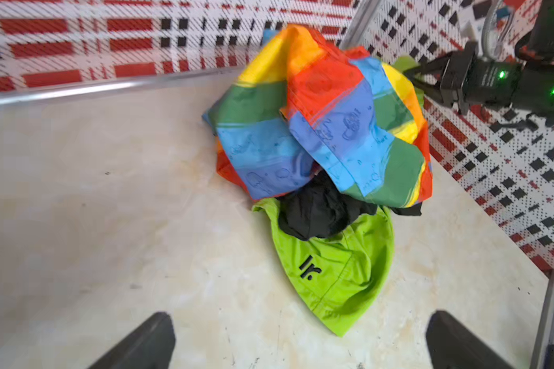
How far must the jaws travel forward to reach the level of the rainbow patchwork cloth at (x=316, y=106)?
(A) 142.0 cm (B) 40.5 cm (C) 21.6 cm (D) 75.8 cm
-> C
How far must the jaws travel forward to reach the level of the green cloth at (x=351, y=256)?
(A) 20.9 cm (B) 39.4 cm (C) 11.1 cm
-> A
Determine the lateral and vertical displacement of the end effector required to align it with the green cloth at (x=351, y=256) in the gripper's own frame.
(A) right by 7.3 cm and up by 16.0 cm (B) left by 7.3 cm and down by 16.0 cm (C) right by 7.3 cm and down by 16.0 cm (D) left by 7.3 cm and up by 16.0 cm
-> C
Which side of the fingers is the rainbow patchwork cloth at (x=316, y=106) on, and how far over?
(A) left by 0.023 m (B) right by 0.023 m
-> B
